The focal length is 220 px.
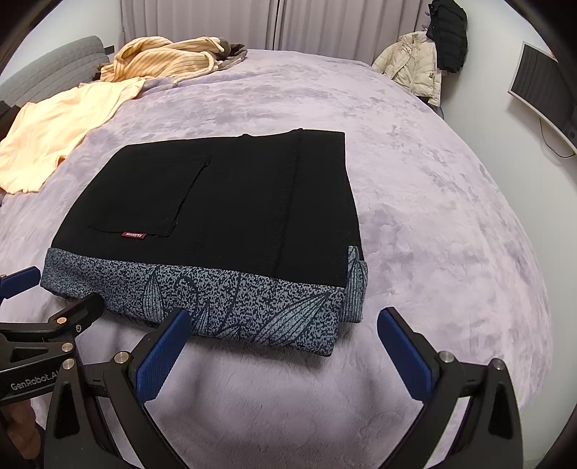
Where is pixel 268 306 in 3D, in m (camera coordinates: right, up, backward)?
(-0.008, -0.032, -0.117)

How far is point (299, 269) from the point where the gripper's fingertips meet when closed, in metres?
0.025

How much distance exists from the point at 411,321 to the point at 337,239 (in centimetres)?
9.8

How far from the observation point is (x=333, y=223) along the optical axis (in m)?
0.145

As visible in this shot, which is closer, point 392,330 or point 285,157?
point 392,330

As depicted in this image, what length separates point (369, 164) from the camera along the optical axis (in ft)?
0.891

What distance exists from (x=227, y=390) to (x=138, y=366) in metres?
0.085

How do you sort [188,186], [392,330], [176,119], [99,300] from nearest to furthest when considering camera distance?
[392,330]
[99,300]
[188,186]
[176,119]

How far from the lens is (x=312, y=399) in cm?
12.3

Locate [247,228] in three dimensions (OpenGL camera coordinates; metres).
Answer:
(-0.023, 0.012, -0.142)

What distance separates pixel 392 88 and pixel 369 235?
0.849 metres

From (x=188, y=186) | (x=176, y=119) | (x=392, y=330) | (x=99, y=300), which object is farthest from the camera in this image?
(x=176, y=119)

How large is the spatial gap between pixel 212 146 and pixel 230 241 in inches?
4.61

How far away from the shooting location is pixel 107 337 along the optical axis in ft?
0.421

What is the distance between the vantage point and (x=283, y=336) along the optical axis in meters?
0.112

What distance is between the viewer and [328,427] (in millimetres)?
111

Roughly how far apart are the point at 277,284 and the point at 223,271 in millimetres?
33

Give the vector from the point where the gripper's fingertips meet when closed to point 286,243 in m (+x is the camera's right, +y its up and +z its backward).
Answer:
(0.001, 0.038, -0.007)

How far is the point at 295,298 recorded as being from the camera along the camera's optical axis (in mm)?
118

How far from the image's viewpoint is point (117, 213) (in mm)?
146

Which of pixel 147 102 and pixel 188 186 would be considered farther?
pixel 147 102

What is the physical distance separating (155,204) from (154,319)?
0.089 metres

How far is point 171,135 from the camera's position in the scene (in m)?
0.302

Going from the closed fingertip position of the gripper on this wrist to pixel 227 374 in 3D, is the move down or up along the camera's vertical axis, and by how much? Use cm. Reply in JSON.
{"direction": "down", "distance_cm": 5.0}

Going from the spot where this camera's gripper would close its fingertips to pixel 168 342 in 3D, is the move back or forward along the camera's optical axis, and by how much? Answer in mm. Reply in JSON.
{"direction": "back", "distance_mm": 46}

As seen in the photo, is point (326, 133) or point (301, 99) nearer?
point (326, 133)

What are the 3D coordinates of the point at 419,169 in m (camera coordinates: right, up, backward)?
(0.211, 0.118, -0.280)
